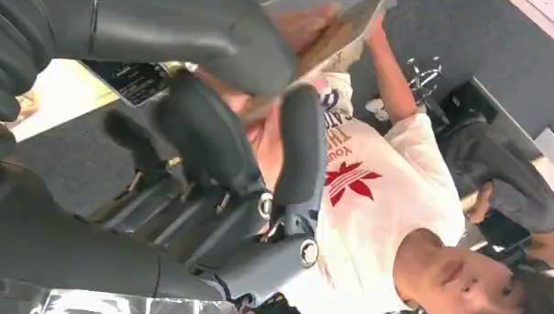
Point 537,204 has a depth from the camera of 5.7 feet.
The scene depth at point 509,194 is 5.8 feet.
From the lens, point 107,152 is about 5.9 feet away.
